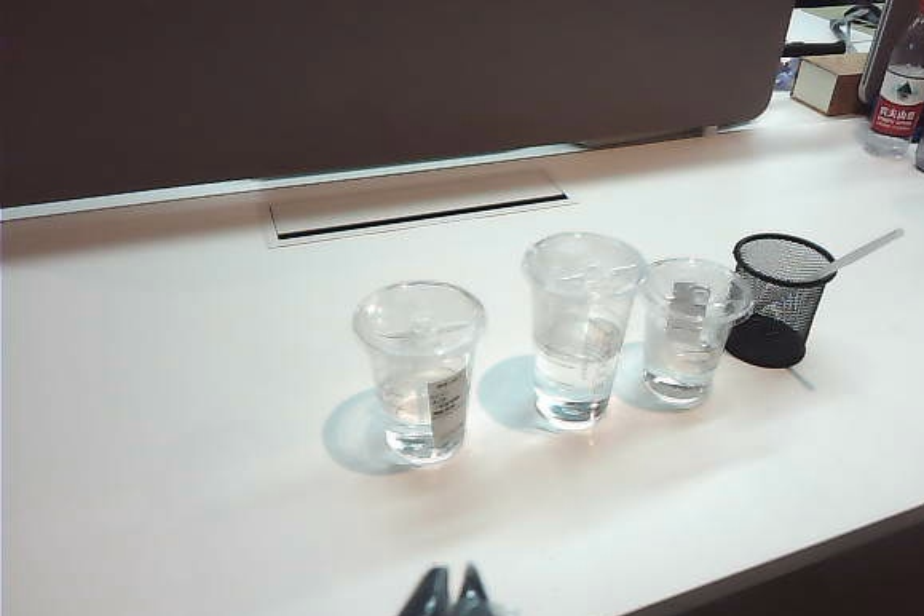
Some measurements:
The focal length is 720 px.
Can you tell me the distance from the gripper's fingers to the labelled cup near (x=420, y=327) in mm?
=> That's about 428 mm.
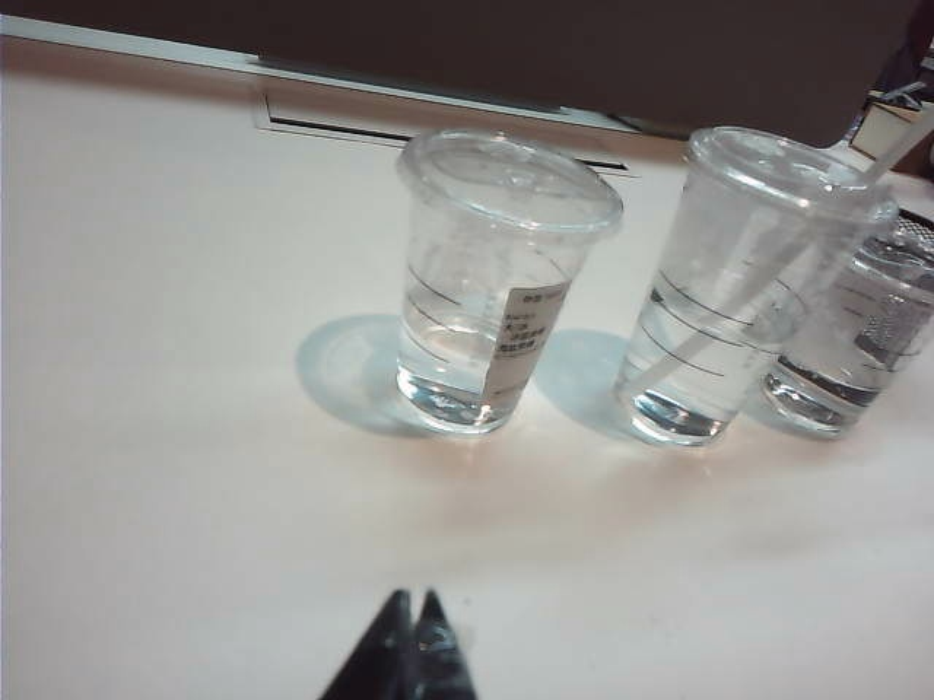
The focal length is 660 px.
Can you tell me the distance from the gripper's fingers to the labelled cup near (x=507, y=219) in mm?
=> That's about 178 mm.
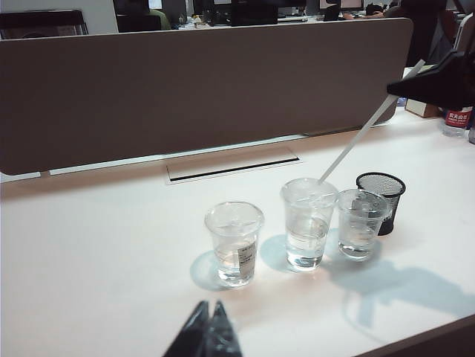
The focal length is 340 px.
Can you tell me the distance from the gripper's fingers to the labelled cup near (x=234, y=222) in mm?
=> That's about 436 mm.
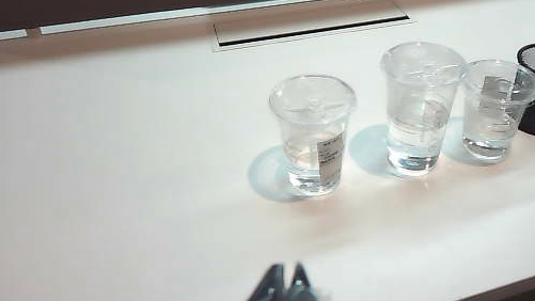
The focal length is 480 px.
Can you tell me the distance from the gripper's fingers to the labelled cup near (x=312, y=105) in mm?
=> That's about 427 mm.
